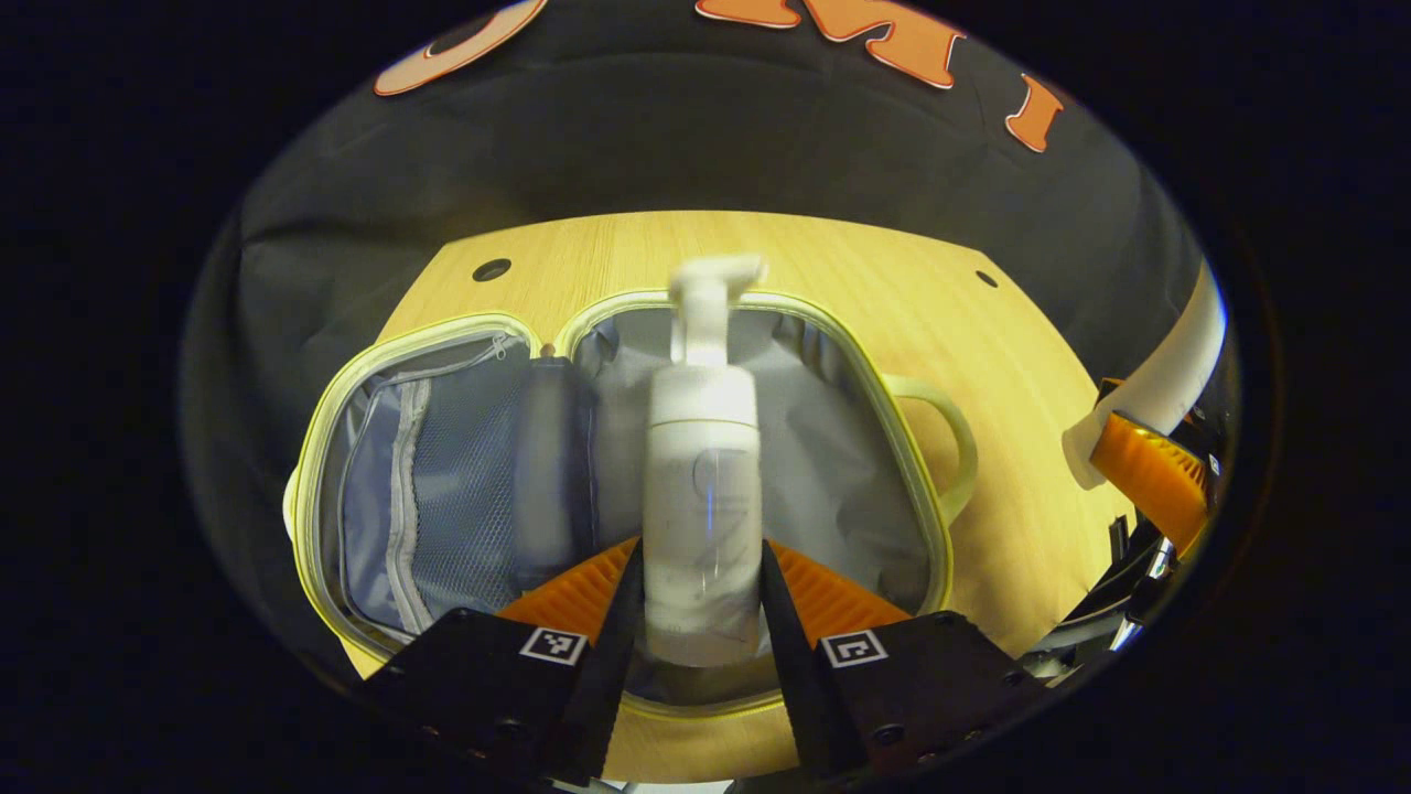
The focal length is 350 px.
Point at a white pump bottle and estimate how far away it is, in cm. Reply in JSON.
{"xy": [702, 533], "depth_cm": 11.3}
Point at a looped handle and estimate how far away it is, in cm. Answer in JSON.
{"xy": [908, 389], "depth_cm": 24.8}
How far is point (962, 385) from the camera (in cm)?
33.8
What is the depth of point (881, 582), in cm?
18.0
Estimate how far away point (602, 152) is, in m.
0.351
